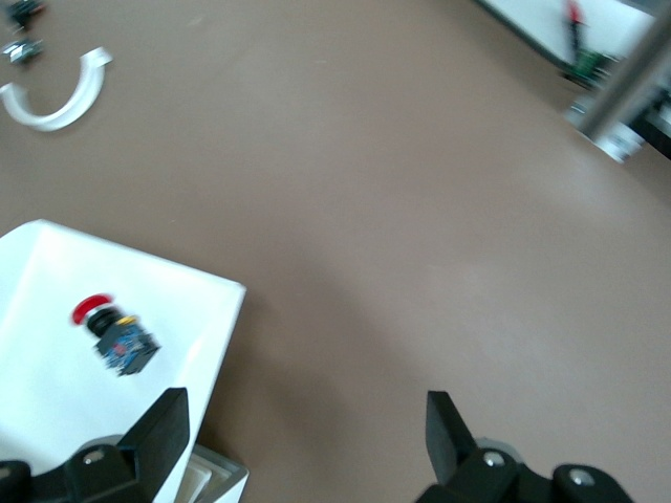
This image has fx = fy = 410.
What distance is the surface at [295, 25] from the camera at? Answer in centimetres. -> 57.5 centimetres.
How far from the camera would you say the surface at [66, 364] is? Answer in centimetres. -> 40.7 centimetres.
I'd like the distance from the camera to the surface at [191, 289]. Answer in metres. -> 0.386 metres.
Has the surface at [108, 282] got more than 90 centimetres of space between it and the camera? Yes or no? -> No.
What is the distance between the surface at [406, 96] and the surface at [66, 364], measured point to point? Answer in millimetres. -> 492 millimetres.
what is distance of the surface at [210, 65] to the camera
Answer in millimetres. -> 597 millimetres.
